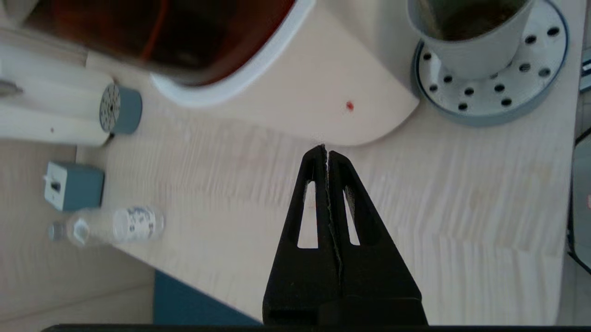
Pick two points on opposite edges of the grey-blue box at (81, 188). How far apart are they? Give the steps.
Physical size ≈ 14.9 cm
Endpoints: (45, 184), (102, 191)
Apparent size = sqrt((102 - 45)^2 + (191 - 184)^2) = 57 px
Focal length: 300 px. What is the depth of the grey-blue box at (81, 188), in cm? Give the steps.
Depth = focal length * physical size / apparent size = 300 * 14.9 / 57 = 78.4 cm
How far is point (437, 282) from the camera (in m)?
0.323
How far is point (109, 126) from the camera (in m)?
0.713
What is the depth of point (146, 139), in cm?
69.9
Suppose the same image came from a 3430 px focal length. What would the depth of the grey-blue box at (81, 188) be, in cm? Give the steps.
Depth = focal length * physical size / apparent size = 3430 * 14.9 / 57 = 896.6 cm
